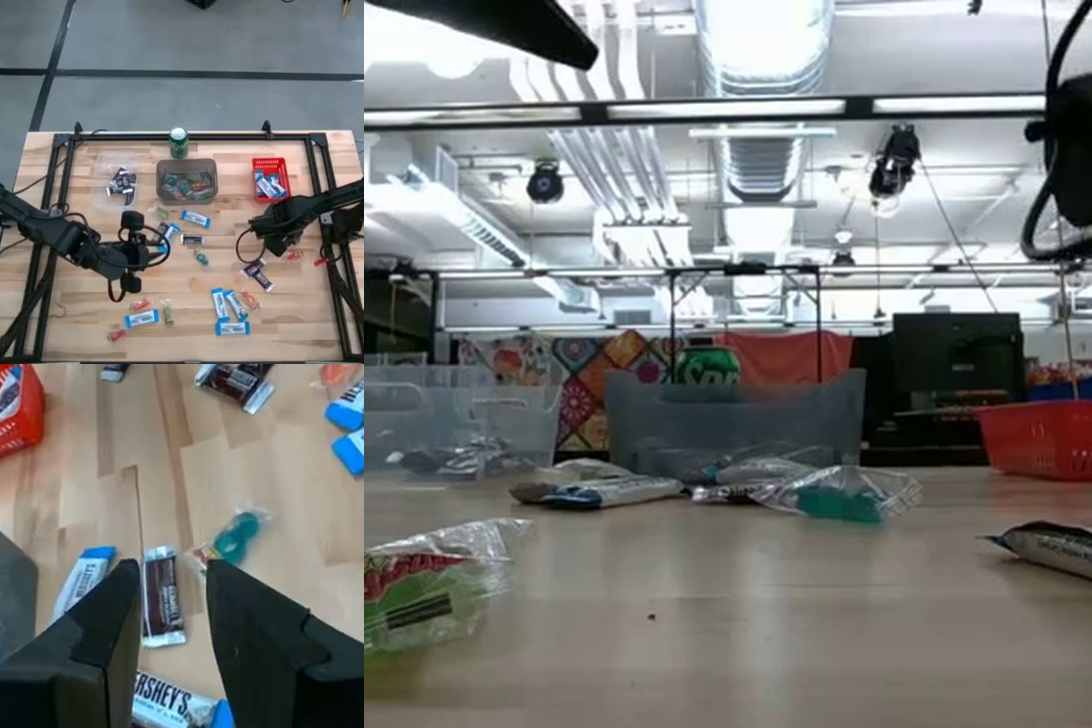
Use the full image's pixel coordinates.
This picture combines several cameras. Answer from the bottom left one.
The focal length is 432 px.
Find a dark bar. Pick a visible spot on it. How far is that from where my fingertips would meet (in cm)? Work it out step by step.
Where the fingertips would meet: at (175, 577), depth ≈ 11.0 cm
Dark bar: at (162, 596), depth ≈ 32.0 cm
Forward = object depth - fingertip depth = 32.0 - 11.0 = 21.0 cm
Right of the fingertips ≈ 1.0 cm
Down from the fingertips ≈ 5.0 cm
Distance = sqrt(forward^2 + right^2 + down^2) = sqrt(21.0^2 + 1.0^2 + 5.0^2) = 21.6 cm
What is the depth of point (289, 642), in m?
0.064
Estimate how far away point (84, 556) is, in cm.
37.2
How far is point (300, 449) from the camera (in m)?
0.339
